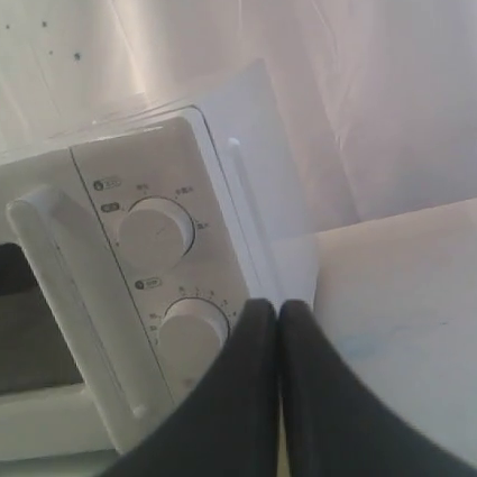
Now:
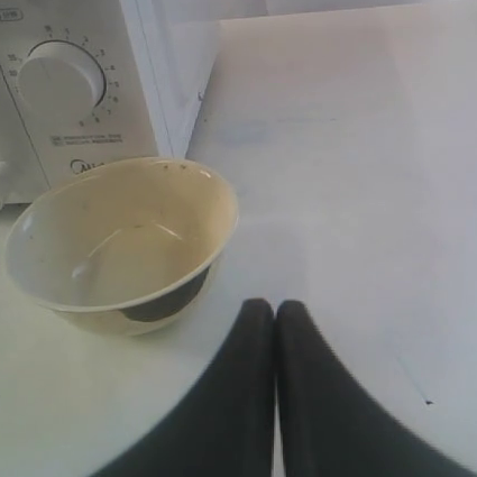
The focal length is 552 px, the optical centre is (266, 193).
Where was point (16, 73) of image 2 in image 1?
[155, 328]
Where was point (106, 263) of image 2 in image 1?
out of view
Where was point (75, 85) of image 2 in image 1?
[204, 334]
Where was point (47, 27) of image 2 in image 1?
[181, 288]
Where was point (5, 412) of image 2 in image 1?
out of view
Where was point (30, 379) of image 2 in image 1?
out of view
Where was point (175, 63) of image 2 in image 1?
[285, 292]
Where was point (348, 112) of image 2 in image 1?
[455, 314]
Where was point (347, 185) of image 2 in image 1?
[469, 398]
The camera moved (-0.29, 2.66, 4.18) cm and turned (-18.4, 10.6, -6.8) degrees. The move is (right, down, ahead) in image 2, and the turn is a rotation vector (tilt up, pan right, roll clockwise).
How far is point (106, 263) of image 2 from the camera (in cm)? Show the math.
In image 1: out of view, so can't triangulate
Depth ~ 34.5 cm
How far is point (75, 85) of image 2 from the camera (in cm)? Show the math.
In image 1: (204, 334)
Lens distortion: small
With the camera's turn undone = (204, 334) rotated by (18.4, -10.6, 6.8) degrees = (94, 141)
Shift in y = 141 - 85 = 56 px
Pixels from centre = 141 - 193 = -52 px
Depth = (focal length * move down - pixels from centre * move ahead) / shift = (552 * 2.66 - (-52) * 4.18) / 56 = (1468.32 - (-217.36)) / 56 = 1685.68 / 56 = 30.1 cm
